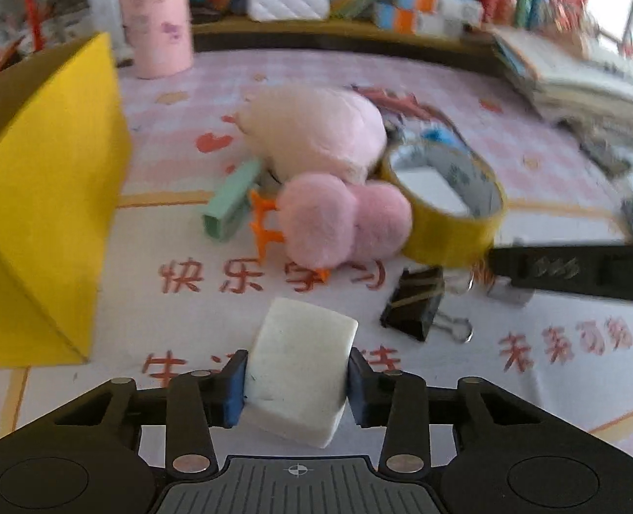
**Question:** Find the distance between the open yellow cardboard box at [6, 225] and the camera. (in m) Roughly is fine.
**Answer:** 0.10 m

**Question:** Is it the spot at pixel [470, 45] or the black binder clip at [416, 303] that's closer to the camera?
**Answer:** The black binder clip at [416, 303]

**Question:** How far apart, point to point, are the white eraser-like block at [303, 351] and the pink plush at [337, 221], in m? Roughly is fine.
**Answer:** 0.08 m

